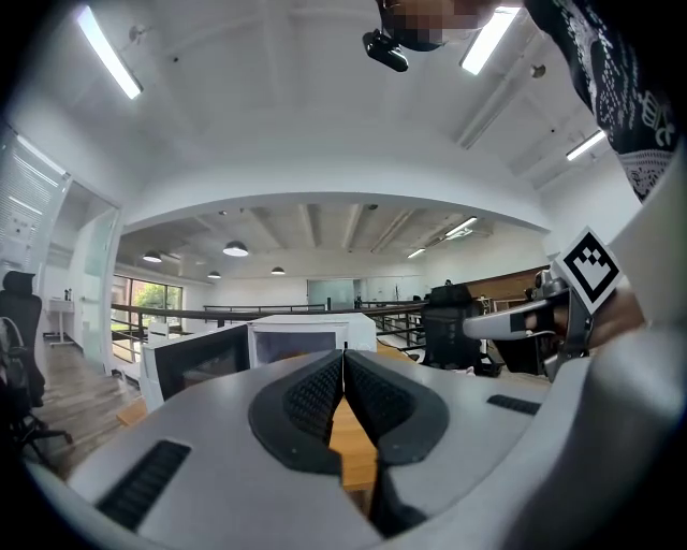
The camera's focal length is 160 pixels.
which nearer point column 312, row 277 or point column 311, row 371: Point column 311, row 371
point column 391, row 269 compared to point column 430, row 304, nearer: Point column 430, row 304
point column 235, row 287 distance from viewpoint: 4.54 m
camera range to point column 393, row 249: 5.22 m
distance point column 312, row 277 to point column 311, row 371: 4.94 m
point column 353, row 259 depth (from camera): 5.19 m
